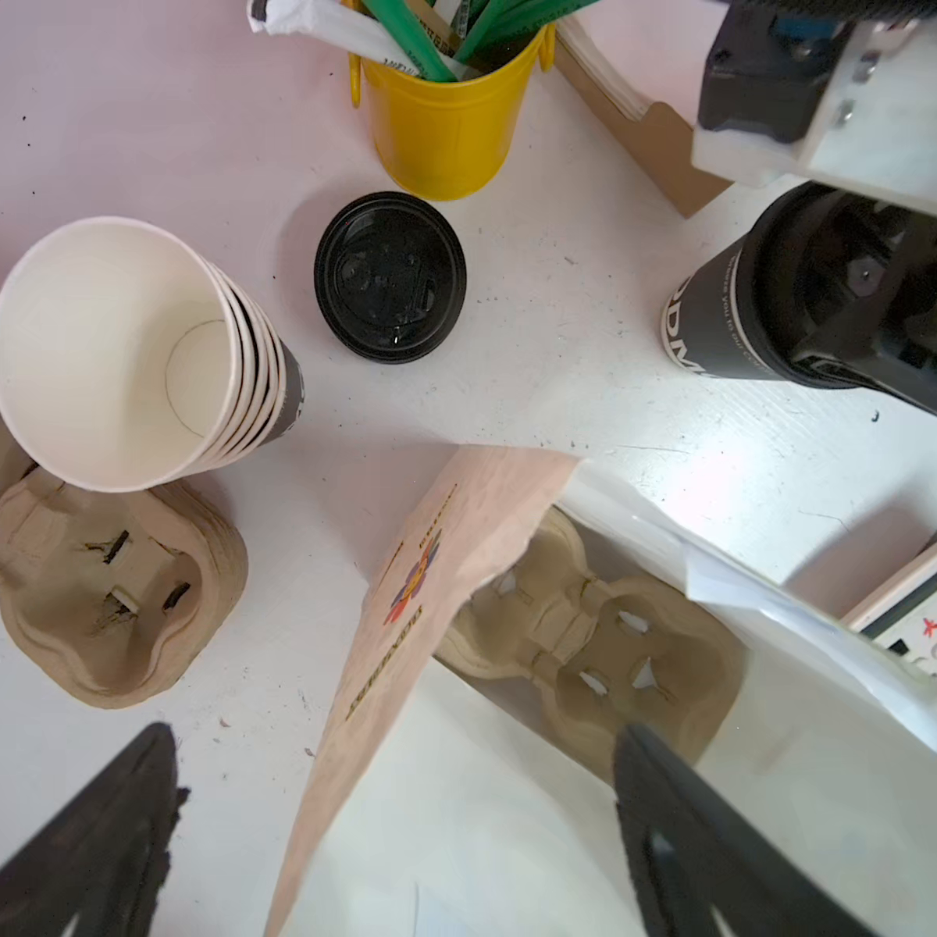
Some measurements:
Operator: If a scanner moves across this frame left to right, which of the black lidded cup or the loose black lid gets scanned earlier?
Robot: The loose black lid.
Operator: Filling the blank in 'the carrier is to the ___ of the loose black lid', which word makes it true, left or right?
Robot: Right.
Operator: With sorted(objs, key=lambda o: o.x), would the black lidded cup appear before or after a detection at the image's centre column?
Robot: After.
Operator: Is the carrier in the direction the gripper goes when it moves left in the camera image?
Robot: No.
